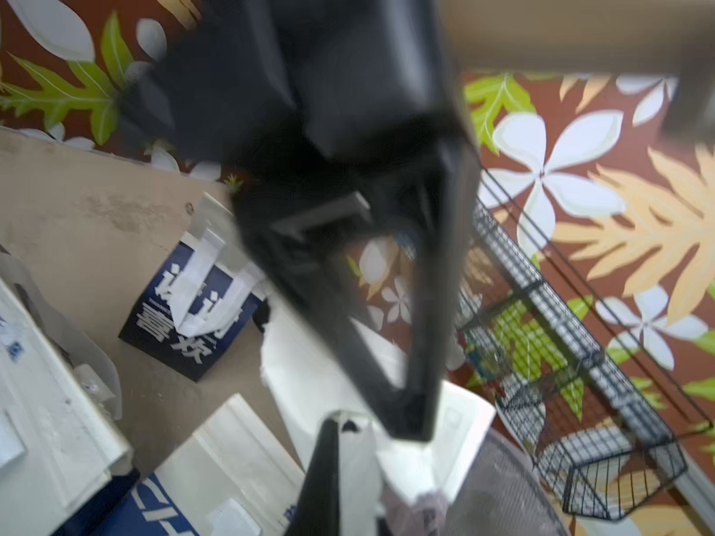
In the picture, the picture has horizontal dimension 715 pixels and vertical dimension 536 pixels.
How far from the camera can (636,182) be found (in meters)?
0.45

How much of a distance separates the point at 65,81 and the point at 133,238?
0.28 meters

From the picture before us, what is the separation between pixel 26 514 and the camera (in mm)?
136

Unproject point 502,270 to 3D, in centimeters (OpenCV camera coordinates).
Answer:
(25.2, 0.3, 55.0)

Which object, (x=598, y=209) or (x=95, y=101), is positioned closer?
(x=598, y=209)

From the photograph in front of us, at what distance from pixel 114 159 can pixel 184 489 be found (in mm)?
611

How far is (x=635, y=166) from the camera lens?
1.477ft

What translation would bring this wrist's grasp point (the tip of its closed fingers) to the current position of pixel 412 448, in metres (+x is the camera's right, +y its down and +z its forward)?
(0.023, 0.002, 0.000)

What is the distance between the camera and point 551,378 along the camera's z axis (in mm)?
504

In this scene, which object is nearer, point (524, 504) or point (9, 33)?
point (524, 504)

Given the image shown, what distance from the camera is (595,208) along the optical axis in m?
0.48

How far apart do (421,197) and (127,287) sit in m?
0.52

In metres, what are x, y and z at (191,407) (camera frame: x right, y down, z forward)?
(-0.232, 0.181, 0.401)

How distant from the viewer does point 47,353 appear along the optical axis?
0.14 m

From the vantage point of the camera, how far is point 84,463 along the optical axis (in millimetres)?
130

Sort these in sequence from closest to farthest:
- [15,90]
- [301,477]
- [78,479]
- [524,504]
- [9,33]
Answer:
[78,479]
[301,477]
[524,504]
[9,33]
[15,90]

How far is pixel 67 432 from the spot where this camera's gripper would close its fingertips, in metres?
0.14

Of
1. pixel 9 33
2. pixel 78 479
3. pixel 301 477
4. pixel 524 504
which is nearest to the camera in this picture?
pixel 78 479

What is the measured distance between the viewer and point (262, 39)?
0.04 m

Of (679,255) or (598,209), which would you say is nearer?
(679,255)

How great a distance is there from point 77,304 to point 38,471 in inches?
13.09

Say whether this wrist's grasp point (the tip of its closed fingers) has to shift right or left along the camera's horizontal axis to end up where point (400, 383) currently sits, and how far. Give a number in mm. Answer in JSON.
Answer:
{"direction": "right", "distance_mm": 19}

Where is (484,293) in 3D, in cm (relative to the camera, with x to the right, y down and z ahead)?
(22.9, 4.3, 56.8)

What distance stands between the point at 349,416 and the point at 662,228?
53.8 centimetres

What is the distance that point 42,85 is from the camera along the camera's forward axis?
0.47 metres

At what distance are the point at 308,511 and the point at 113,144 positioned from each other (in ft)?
2.59

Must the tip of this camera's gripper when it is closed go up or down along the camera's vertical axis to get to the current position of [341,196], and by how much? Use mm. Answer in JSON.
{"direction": "up", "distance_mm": 66}
